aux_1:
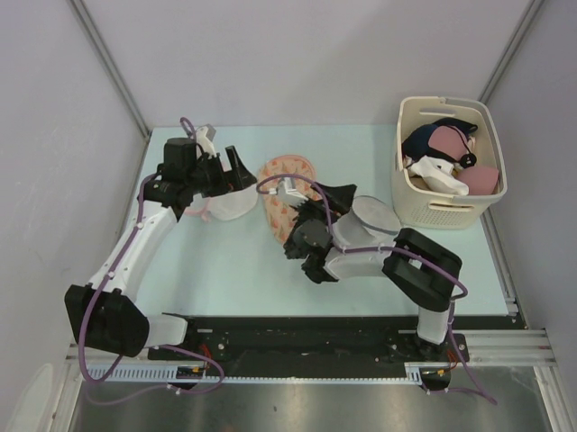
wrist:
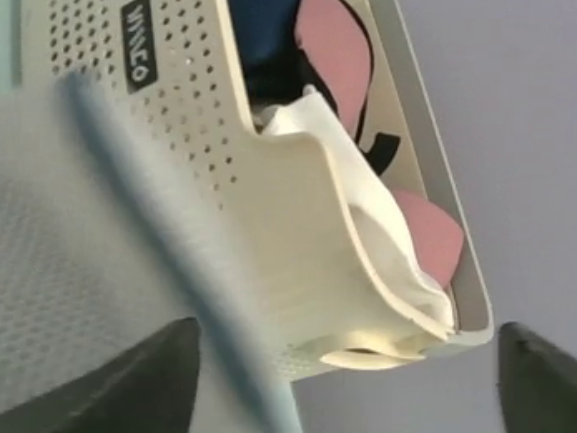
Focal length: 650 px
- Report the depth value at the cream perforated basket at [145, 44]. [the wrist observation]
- 365 mm from the camera.
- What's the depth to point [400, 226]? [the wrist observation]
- Roughly 374 mm from the viewpoint.
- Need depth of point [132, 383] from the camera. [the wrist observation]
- It's roughly 106 mm from the lens.
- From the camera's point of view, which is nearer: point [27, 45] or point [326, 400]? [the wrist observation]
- Looks like point [27, 45].
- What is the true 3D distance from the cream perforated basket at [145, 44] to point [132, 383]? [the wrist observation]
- About 290 mm apart.
